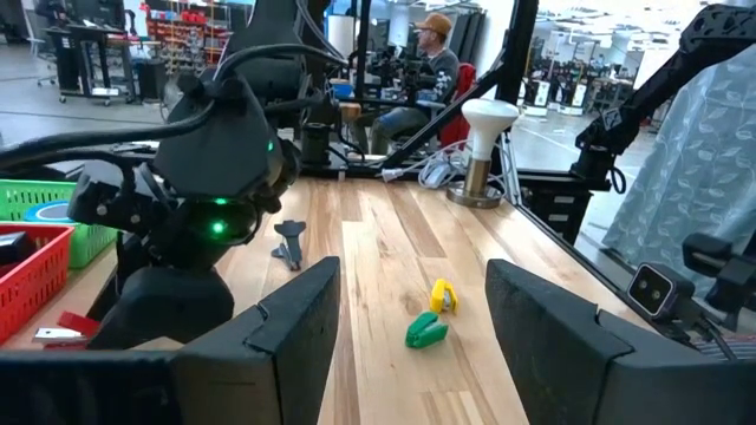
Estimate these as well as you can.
How far is the red basket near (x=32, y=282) from the end of the gripper fingers?
Options: 25 cm | 37 cm | 17 cm
37 cm
